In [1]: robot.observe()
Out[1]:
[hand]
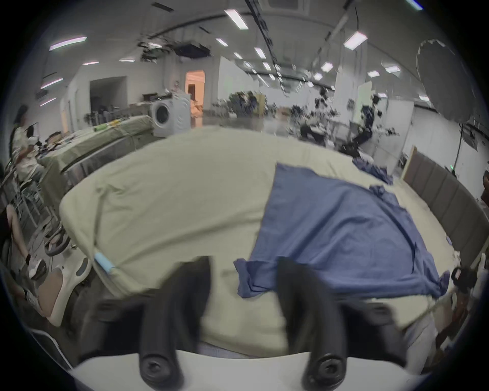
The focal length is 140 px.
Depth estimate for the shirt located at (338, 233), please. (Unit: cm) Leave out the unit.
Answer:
25.8
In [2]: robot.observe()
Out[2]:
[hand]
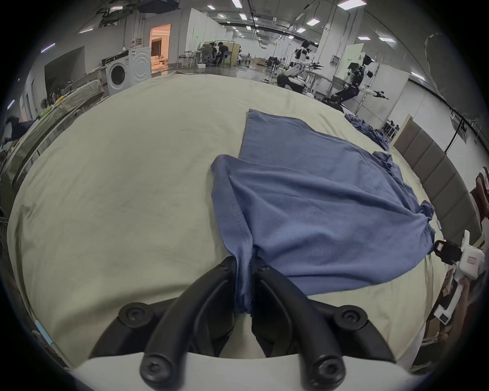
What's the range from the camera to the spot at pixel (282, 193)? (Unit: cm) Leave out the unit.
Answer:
17.6
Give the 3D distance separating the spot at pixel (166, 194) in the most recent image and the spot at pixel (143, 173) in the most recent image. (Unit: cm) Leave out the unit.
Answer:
4.8
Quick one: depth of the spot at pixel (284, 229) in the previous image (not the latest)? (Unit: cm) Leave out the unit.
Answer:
26.3
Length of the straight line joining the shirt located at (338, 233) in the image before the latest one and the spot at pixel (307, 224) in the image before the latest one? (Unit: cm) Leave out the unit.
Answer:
7.4
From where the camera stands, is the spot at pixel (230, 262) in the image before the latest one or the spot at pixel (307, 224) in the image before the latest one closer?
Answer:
spot at pixel (230, 262) in the image before the latest one
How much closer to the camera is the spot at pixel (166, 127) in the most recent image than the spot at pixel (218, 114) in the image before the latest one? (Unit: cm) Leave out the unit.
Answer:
572.1
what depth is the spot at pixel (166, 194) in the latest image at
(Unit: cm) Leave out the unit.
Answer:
12.9
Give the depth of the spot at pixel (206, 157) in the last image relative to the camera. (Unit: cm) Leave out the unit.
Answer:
17.2
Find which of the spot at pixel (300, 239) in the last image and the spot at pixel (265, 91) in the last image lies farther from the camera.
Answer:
spot at pixel (265, 91) in the last image
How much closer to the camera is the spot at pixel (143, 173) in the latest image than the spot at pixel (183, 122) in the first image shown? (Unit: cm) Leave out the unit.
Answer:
230.4
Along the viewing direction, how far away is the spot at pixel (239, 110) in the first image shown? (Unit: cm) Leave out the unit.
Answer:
606.9
